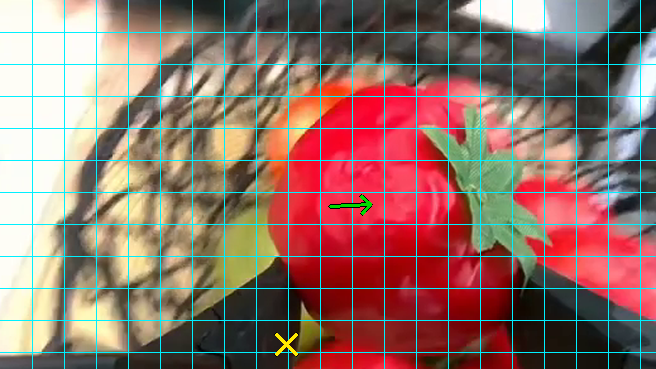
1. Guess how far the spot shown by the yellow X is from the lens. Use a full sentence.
The spot shown by the yellow X lies at roughly 0.092 metres from the camera.
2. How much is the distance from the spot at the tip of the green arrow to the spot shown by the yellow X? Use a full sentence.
The Euclidean distance from the spot at the tip of the green arrow to the spot shown by the yellow X measures 0.039 metres.
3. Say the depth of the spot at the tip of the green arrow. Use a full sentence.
The spot at the tip of the green arrow appears at a camera distance of 0.080 metres.
